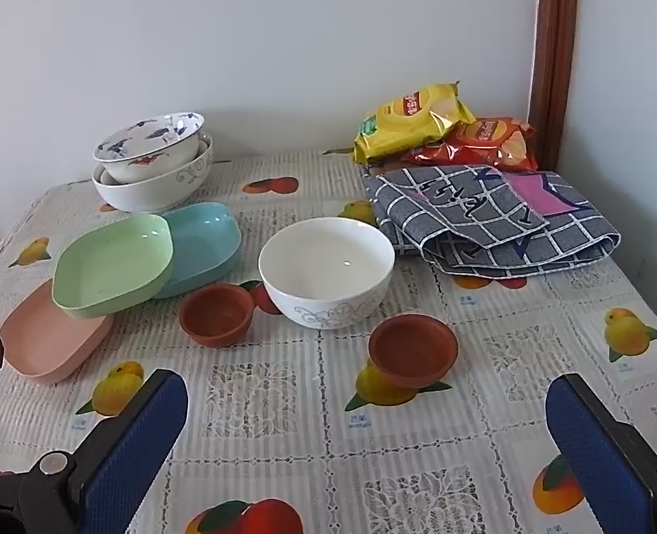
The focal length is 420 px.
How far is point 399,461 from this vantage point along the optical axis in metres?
0.28

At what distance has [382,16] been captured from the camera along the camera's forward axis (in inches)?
23.69

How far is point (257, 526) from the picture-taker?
0.826 feet

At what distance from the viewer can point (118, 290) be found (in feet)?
1.35

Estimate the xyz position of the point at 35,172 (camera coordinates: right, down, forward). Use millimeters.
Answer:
(-597, -182, 690)

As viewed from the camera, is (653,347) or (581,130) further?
(581,130)

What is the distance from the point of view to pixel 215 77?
2.096 feet

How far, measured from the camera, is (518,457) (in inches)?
10.61

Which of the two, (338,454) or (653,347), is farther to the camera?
(653,347)

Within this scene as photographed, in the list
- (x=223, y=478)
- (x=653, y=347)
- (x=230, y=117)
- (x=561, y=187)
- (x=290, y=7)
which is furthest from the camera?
(x=230, y=117)

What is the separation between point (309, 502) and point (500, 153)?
0.50 meters

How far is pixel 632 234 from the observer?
0.53 metres

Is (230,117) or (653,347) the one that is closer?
(653,347)

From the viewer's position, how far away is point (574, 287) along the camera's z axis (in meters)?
0.40

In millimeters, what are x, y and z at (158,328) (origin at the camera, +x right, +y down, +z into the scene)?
(-175, 63, 408)

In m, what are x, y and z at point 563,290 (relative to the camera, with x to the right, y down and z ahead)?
(0.249, 0.027, 0.401)

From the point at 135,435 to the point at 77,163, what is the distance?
787mm

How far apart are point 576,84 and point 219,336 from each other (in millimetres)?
692

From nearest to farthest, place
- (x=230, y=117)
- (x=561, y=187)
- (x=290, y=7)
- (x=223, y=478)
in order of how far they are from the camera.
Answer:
(x=223, y=478) → (x=561, y=187) → (x=290, y=7) → (x=230, y=117)

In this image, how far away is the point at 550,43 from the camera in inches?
23.49

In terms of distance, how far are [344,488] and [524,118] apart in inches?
28.99

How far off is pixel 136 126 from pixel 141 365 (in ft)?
1.46

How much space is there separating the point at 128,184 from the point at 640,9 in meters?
0.78
